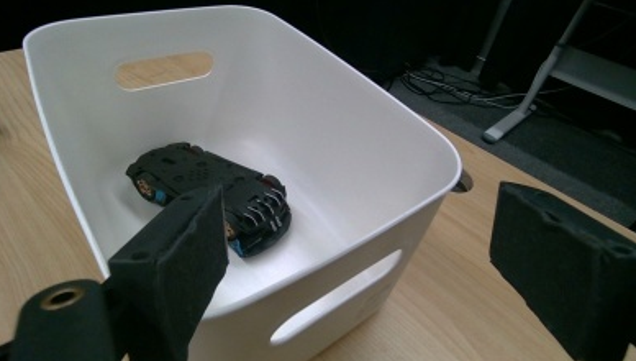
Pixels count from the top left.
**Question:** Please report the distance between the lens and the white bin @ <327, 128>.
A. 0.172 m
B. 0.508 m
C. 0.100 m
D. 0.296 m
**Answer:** D.

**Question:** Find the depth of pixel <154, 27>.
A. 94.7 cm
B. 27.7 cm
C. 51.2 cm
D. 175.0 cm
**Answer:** B.

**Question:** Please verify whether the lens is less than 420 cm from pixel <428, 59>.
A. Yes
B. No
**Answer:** A.

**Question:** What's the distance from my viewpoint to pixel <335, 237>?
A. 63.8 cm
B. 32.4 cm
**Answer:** B.

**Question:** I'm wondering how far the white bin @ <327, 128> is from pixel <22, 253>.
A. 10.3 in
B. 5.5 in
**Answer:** A.

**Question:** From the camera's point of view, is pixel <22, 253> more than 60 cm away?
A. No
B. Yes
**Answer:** A.

